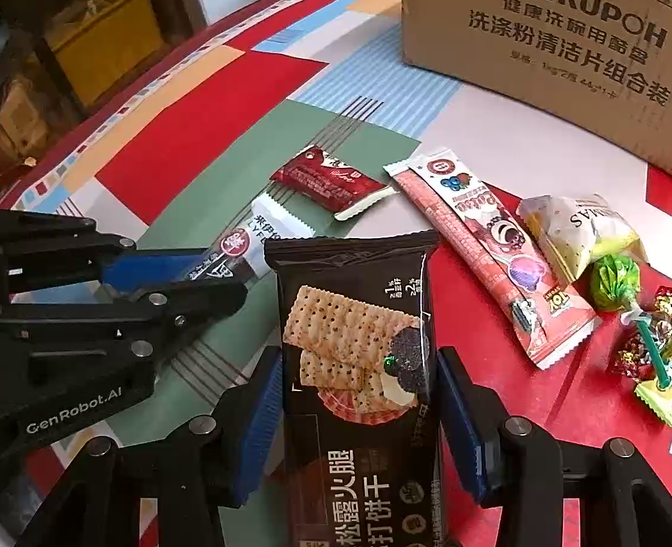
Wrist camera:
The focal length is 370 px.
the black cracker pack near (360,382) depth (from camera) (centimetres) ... 10.6
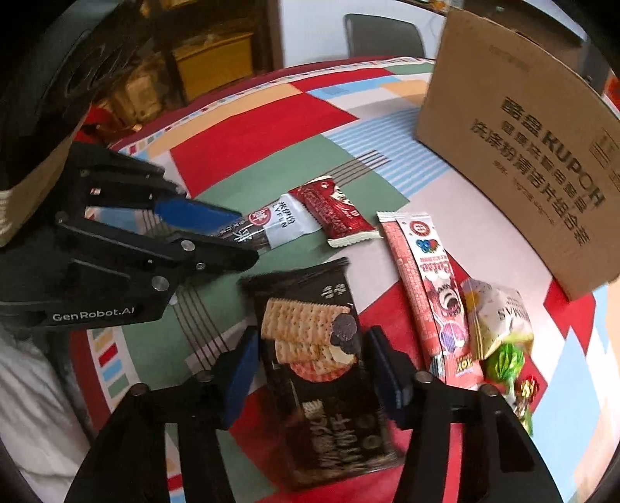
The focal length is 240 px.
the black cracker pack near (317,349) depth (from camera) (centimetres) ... 10.5
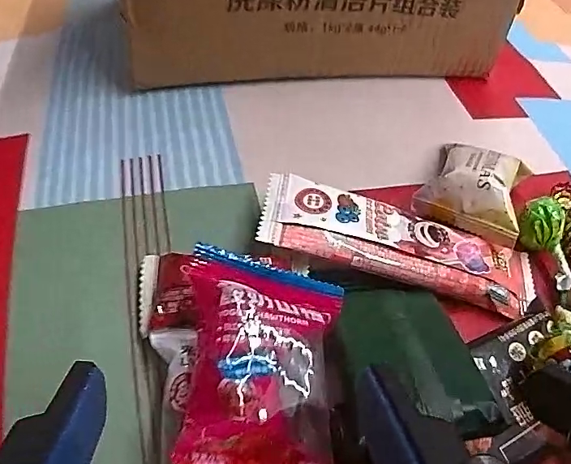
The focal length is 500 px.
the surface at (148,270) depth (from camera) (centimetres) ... 18.5
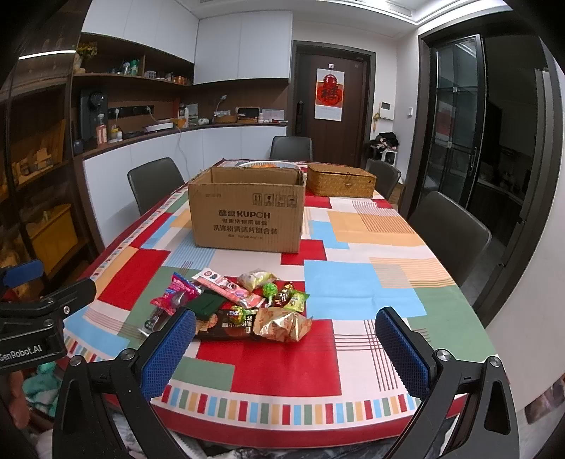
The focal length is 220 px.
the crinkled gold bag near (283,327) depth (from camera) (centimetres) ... 26.2
